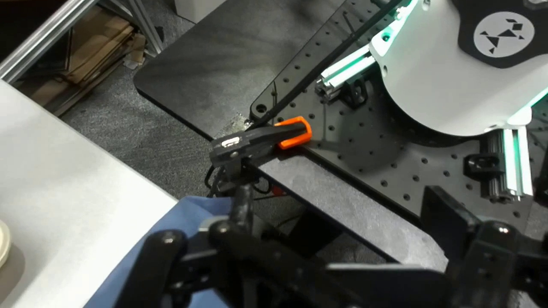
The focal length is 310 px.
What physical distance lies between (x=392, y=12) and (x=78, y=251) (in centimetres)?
47.5

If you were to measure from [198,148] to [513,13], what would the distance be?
106.8 centimetres

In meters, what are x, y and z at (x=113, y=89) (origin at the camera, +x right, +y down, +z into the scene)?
(-0.650, -0.263, 1.262)

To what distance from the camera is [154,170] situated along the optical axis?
113.9cm

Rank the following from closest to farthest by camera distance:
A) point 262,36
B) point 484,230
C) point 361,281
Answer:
point 361,281 < point 484,230 < point 262,36

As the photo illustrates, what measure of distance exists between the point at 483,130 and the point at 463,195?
69mm

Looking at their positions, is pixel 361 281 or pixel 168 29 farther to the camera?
pixel 168 29

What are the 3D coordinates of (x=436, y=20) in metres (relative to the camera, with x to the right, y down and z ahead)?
(0.131, -0.109, 0.255)

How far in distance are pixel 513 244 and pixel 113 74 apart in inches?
56.88

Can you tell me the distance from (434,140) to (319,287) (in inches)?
12.54

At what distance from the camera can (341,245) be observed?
3.327 ft

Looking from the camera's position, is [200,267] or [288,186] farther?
[288,186]

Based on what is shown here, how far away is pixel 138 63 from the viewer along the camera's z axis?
4.315 feet

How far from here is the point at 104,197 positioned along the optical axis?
1.189ft

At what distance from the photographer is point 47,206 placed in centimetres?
35.4

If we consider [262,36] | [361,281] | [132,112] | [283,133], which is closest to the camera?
[361,281]

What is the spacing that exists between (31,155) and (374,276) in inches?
16.94

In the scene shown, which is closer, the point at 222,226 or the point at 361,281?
the point at 361,281

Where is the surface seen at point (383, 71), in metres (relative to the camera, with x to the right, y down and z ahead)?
(0.117, -0.090, 0.340)

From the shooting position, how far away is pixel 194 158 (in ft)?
3.818

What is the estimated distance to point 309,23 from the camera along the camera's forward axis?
1.362 feet

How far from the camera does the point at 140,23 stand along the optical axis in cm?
114.8

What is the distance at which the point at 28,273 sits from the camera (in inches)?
12.77
